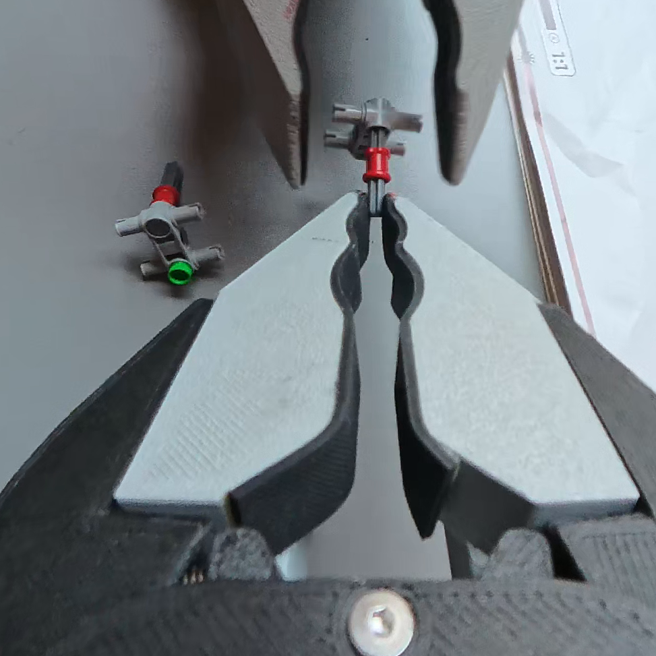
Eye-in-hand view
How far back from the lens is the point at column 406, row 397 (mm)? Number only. 80
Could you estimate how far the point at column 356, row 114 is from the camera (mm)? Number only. 136
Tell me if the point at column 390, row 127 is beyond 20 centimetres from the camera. Nope.
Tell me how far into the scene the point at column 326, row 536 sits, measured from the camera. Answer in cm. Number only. 17.1
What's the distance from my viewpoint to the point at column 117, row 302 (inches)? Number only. 6.7
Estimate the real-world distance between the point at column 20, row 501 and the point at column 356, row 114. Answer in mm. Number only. 109
